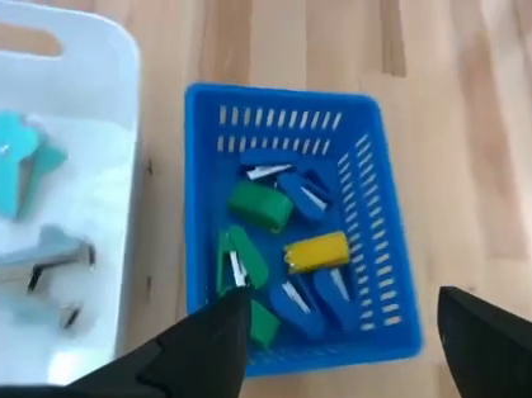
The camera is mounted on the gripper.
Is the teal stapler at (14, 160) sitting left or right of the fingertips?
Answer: left
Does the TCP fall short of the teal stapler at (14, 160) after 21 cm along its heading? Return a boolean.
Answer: false
